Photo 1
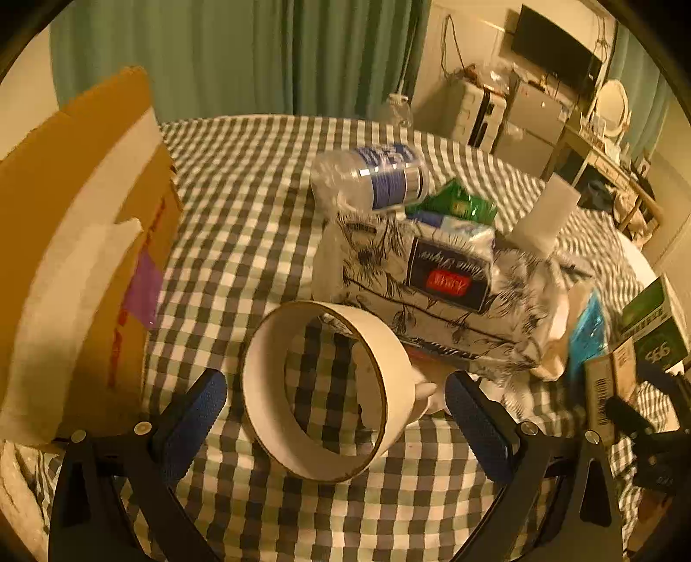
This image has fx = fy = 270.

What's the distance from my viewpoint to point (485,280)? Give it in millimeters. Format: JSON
{"value_mm": 104}
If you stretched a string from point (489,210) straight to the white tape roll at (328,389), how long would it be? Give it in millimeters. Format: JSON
{"value_mm": 202}
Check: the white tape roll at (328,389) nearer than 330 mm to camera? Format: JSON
{"value": true}
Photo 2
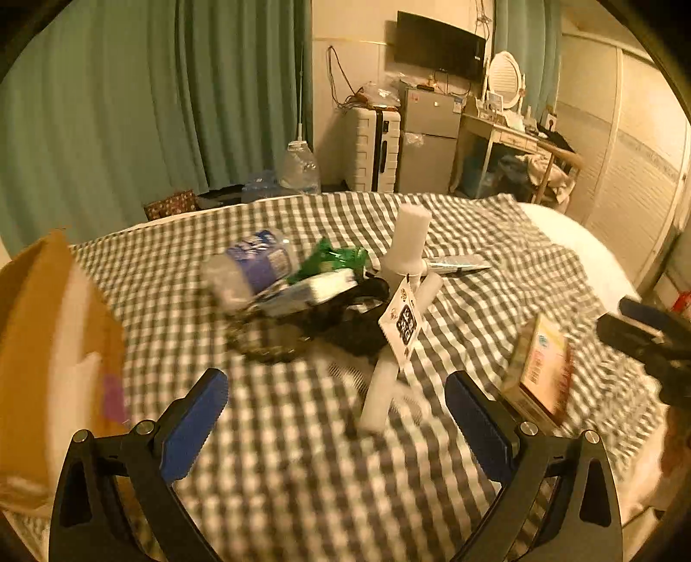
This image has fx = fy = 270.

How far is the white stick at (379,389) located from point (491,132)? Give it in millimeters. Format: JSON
{"value_mm": 1860}
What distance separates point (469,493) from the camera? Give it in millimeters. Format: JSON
{"value_mm": 145}
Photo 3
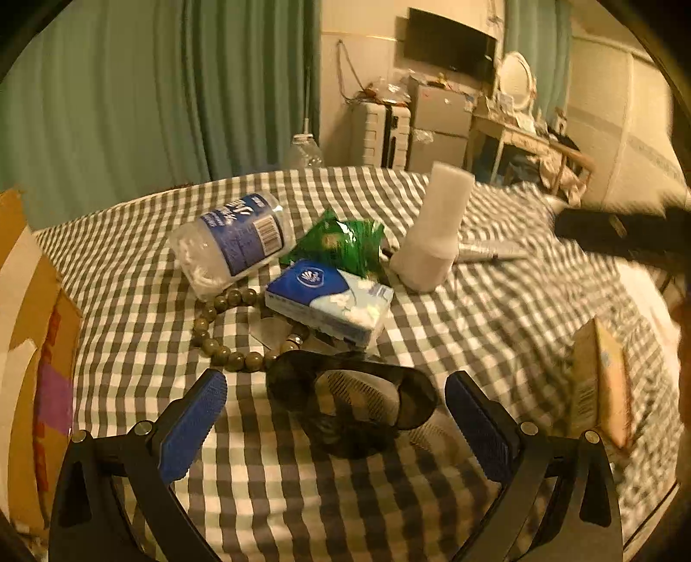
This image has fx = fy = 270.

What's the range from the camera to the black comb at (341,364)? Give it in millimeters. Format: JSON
{"value_mm": 115}
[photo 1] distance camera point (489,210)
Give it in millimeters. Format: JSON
{"value_mm": 202}
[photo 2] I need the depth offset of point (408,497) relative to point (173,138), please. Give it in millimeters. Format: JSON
{"value_mm": -1142}
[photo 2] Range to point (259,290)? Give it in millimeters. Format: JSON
{"value_mm": 262}
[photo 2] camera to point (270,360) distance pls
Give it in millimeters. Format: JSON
{"value_mm": 234}
